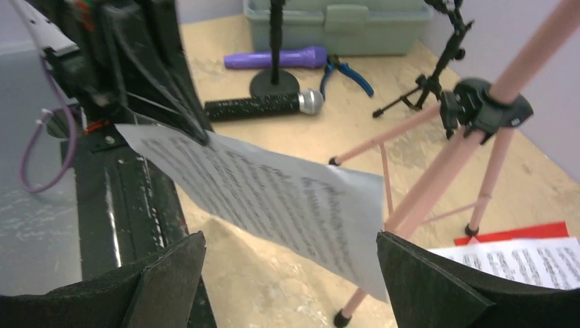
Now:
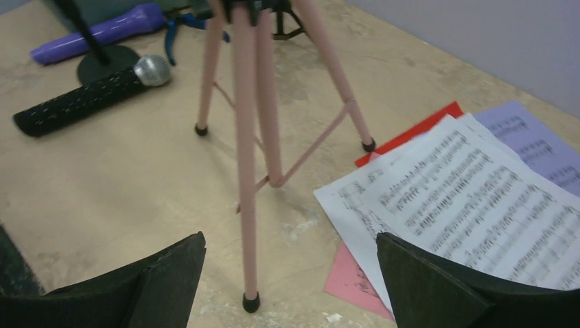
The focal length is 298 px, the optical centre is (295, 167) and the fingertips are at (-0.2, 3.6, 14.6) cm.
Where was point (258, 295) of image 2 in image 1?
[350, 317]
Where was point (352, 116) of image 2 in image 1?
[477, 207]
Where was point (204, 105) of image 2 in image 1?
[355, 152]
